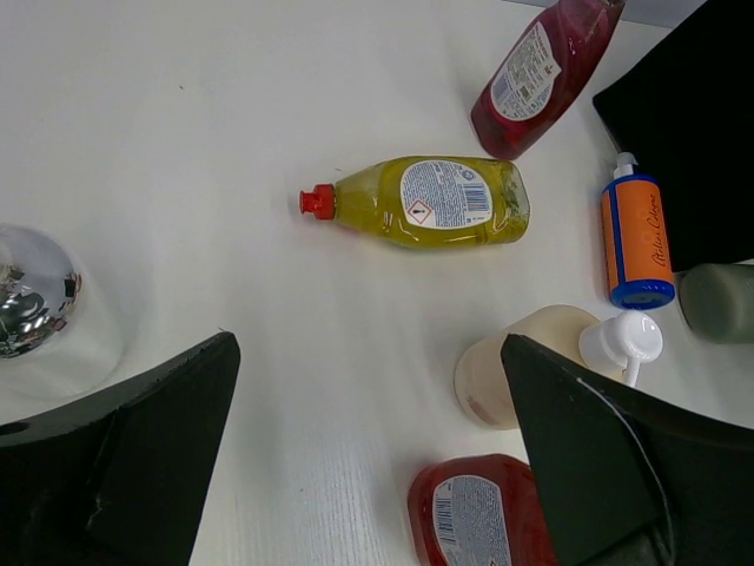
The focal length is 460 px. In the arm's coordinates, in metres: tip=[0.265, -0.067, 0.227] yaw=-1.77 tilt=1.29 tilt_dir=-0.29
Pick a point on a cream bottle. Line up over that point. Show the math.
Cream bottle: pixel (484, 375)
Going straight down, the gripper lands at: (292, 425)
Offset right in the image ≈ 0.132 m
Offset up in the image ≈ 0.034 m
Image right, in the arm's axes = (cos(yaw), sin(yaw)) = (cos(-1.77), sin(-1.77)) = (-0.198, -0.980)
Image up, in the arm's axes = (-sin(yaw), cos(yaw)) = (0.980, -0.198)
Move = offset right × image right + offset up × image up = 0.132 × (-0.198, -0.980) + 0.034 × (0.980, -0.198) = (0.007, -0.136) m
New position = tip + move = (0.265, -0.067) + (0.007, -0.136) = (0.272, -0.203) m
Length of the move = √(0.007² + (-0.136)²) = 0.136 m
Already lined up (within 0.02 m)? 0.136 ≥ 0.02, so no
